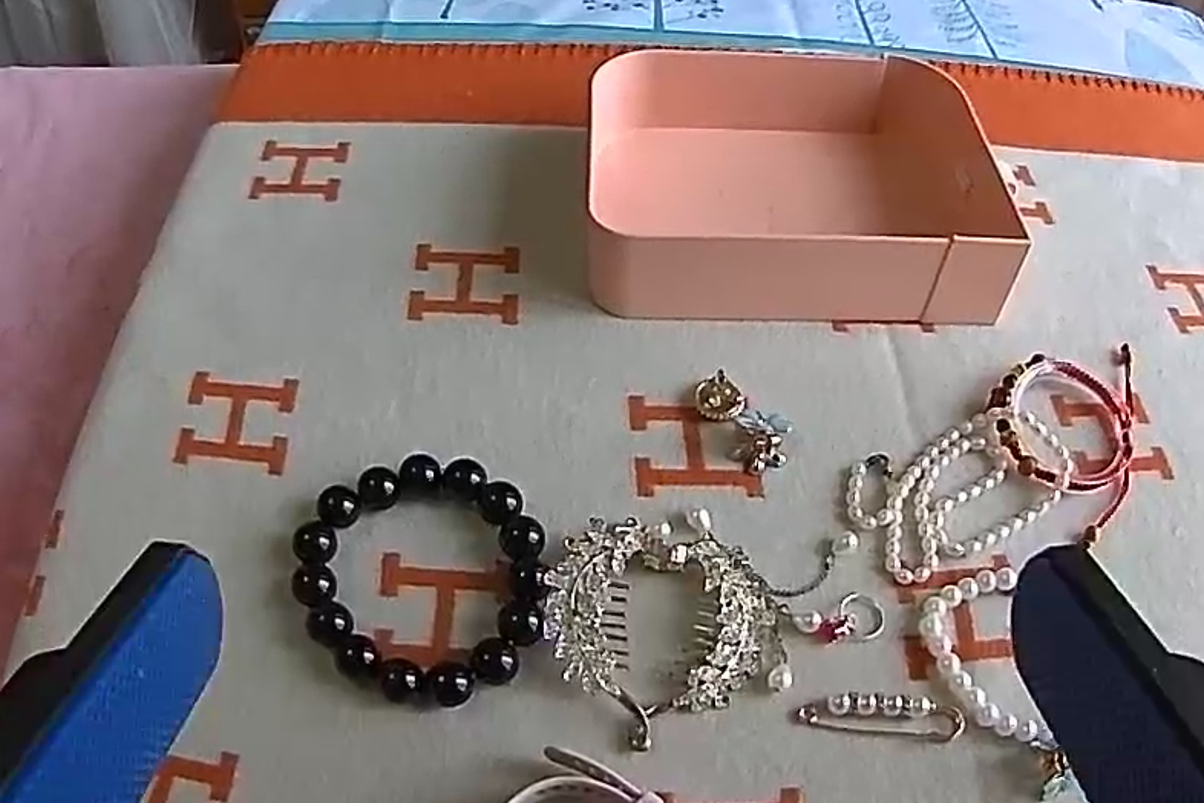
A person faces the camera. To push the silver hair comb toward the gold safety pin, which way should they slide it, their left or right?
Left
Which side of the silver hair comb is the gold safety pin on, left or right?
Right
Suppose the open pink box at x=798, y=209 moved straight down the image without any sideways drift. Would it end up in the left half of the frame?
No
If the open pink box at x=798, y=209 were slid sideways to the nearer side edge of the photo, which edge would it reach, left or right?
Right
